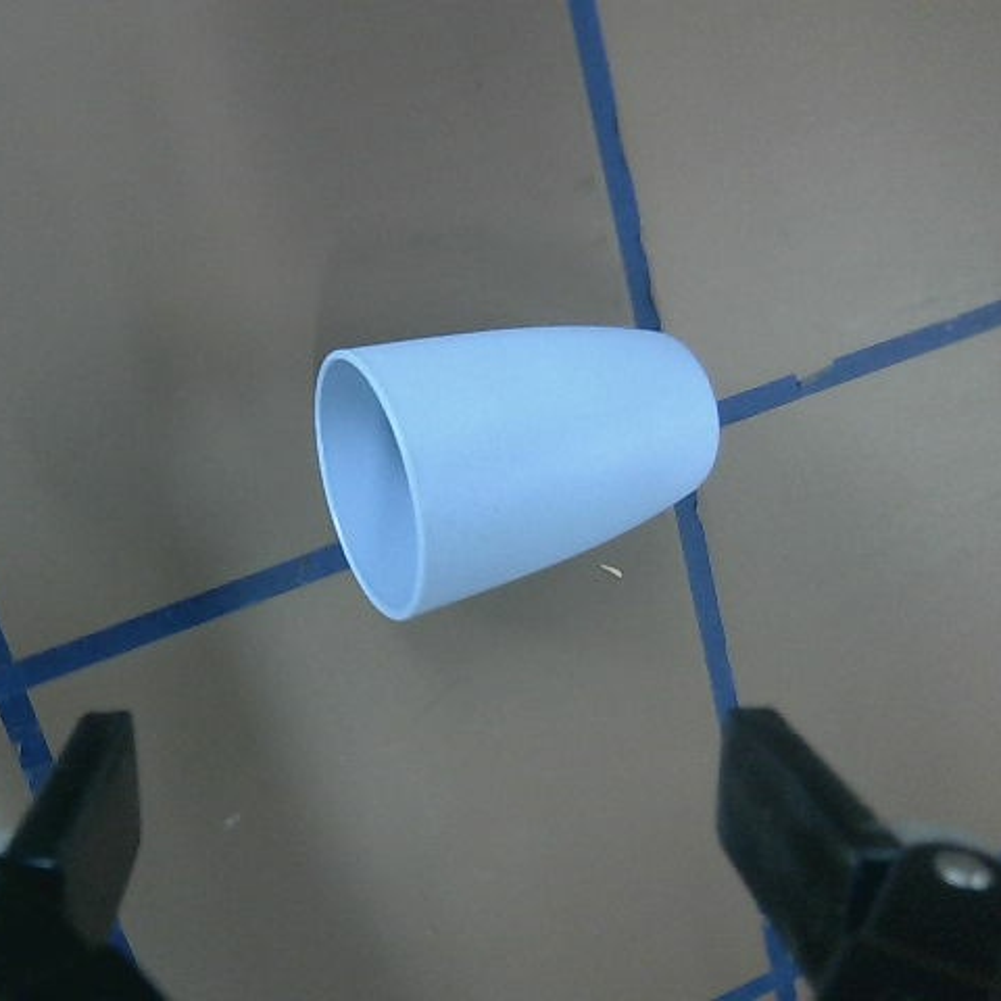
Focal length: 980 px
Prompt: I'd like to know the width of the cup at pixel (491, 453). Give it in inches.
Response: 2.7 in

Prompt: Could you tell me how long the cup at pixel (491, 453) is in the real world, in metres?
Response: 0.118 m

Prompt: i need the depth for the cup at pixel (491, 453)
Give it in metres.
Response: 0.250 m

